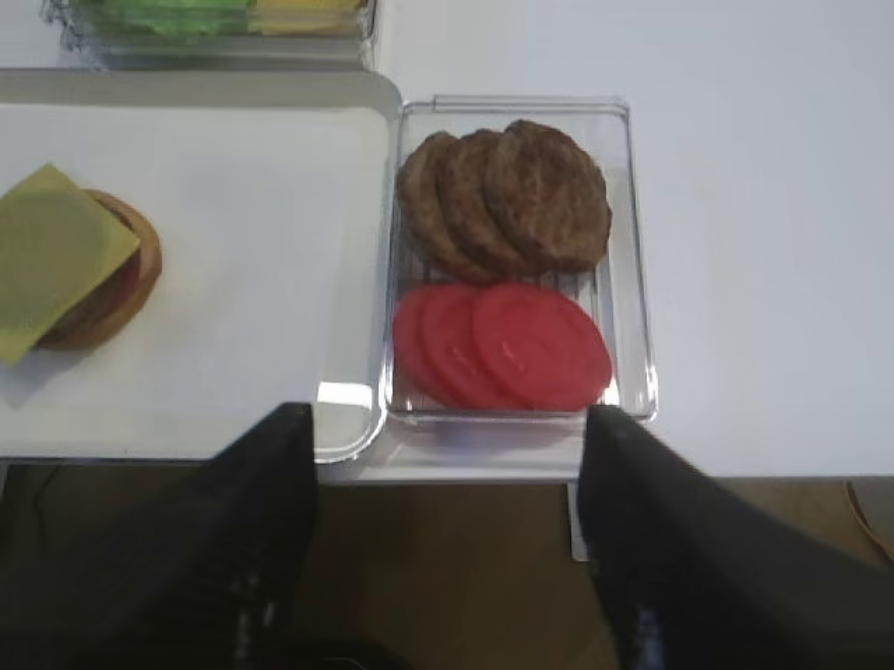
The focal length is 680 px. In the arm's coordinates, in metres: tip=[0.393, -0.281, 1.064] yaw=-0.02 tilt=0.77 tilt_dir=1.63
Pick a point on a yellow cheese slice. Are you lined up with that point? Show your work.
Yellow cheese slice: pixel (63, 243)
Where the gripper would land if lowered vertically: (491, 581)
Gap right in the picture ~ -0.220 m
Gap up in the picture ~ 0.153 m
Picture right, in the arm's axes = (cos(yaw), sin(yaw)) = (cos(-0.02), sin(-0.02)) = (1.000, -0.020)
Picture up, in the arm's axes = (-sin(yaw), cos(yaw)) = (0.020, 1.000)
Move = gap right * picture right + gap up * picture up = -0.220 * (1.000, -0.020) + 0.153 * (0.020, 1.000) = (-0.217, 0.157) m
Target = tip + move = (0.393, -0.281) + (-0.217, 0.157) = (0.176, -0.124) m
Distance to move = sqrt((-0.217)**2 + 0.157**2) = 0.268 m
Lined up (within 0.02 m)? 0.268 >= 0.02, so no
